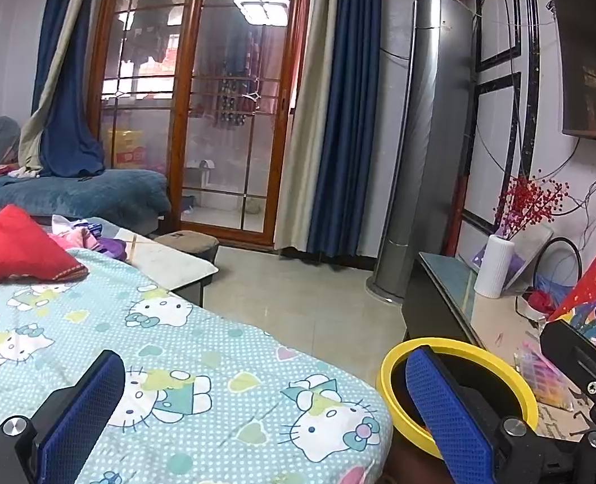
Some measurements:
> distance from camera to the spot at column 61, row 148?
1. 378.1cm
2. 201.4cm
2
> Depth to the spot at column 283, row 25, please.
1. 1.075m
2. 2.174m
2
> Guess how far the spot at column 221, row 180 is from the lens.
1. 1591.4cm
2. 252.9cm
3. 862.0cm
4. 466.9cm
2
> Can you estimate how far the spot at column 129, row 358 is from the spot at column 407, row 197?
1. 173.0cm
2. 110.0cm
1
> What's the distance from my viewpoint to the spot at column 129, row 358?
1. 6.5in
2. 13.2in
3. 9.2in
2
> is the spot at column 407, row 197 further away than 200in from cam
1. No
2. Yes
1
